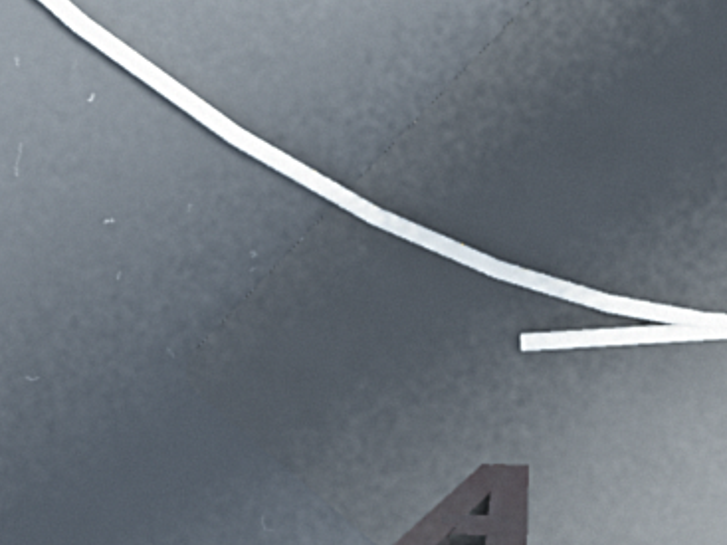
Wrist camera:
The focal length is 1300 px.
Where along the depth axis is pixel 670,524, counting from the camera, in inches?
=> 16.0 in
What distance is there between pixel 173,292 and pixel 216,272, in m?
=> 0.015 m
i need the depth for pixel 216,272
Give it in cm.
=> 40.1 cm
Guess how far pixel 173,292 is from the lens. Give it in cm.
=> 40.5 cm
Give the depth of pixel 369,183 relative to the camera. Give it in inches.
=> 15.2 in
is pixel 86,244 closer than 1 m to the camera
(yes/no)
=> yes
